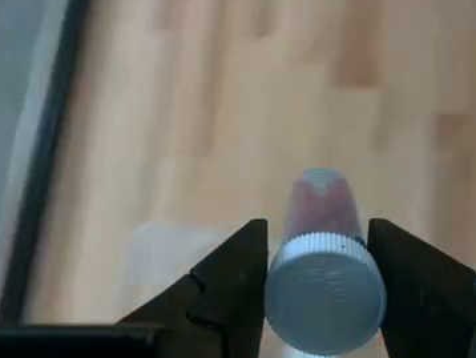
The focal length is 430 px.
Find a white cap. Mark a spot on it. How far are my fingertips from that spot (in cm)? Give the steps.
Where the fingertips would meet: pixel (324, 241), depth ~ 11.0 cm
White cap: pixel (325, 288), depth ~ 8.7 cm
Forward = object depth - fingertip depth = 8.7 - 11.0 = -2.3 cm
Right of the fingertips ~ -0.2 cm
Down from the fingertips ~ 0.6 cm
Straight-line distance = sqrt(forward**2 + right**2 + down**2) = sqrt((-2.3)**2 + (-0.2)**2 + 0.6**2) = 2.4 cm
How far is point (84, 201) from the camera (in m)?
0.374
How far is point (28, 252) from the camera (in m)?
0.373
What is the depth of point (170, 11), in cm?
39.9
